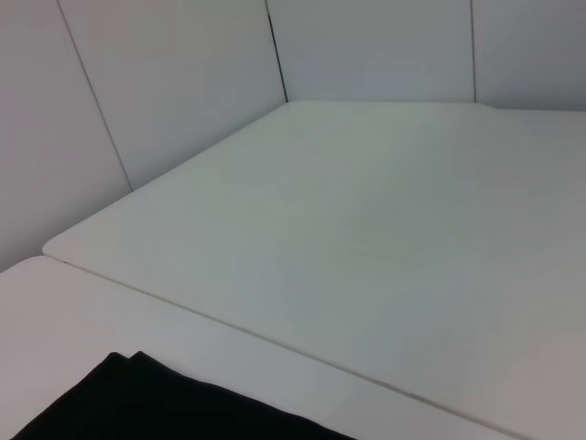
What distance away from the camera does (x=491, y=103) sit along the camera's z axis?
85.3 cm

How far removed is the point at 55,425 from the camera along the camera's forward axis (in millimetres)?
458

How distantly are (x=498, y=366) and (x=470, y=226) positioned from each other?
0.20 metres

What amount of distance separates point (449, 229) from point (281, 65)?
59.3 cm

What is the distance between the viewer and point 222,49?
0.96 meters

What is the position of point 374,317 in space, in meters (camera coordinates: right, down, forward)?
(0.067, 0.086, 0.495)

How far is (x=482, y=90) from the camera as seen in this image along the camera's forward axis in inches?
33.40

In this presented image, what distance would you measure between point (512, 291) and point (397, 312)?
0.10m

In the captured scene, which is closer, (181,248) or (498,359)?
(498,359)

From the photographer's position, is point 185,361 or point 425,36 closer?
point 185,361

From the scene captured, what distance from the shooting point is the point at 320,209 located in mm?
695

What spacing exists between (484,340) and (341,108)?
634mm

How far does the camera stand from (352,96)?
1.01m

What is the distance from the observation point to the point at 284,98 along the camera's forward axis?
1.09 m

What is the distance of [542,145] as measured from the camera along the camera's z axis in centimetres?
71.5

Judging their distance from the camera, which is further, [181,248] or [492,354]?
[181,248]

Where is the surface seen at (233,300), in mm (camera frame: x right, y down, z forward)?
(-66, 81, 565)

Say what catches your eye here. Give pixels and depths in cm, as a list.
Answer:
- shirt (137, 403): 45.8 cm
